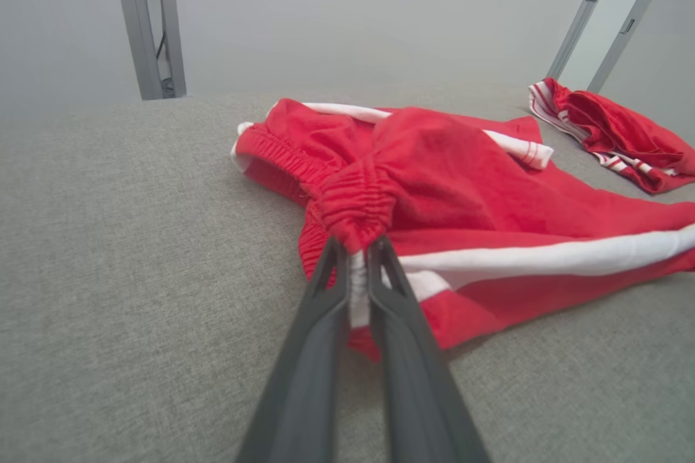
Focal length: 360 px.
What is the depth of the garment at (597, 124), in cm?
38.5
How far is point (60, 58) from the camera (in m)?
0.478
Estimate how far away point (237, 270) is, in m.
0.174
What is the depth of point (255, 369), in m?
0.141
